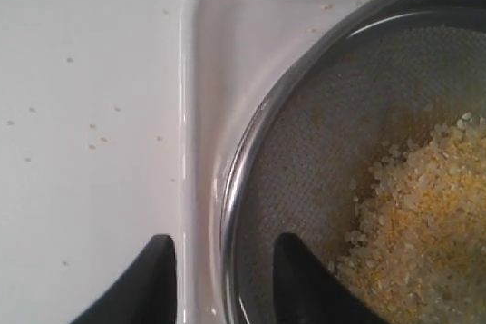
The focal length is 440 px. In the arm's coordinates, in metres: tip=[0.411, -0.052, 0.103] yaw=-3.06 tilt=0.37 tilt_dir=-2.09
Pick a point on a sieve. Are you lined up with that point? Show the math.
Sieve: at (428, 44)
Spot straight below the gripper: (183, 209)
Gap right in the picture ≈ 0.111 m
Gap up in the picture ≈ 0.074 m
Picture right, in the arm's axes = (cos(yaw), sin(yaw)) = (cos(-3.06), sin(-3.06)) = (-0.997, -0.082)
Picture up, in the arm's axes = (-sin(yaw), cos(yaw)) = (0.082, -0.997)
Move = gap right × picture right + gap up × picture up = 0.111 × (-0.997, -0.082) + 0.074 × (0.082, -0.997) = (-0.105, -0.083) m
Target = tip + move = (0.411, -0.052) + (-0.105, -0.083) = (0.306, -0.135) m
Length of the move = √((-0.105)² + (-0.083)²) = 0.134 m
Lined up (within 0.02 m)? 0.134 ≥ 0.02, so no
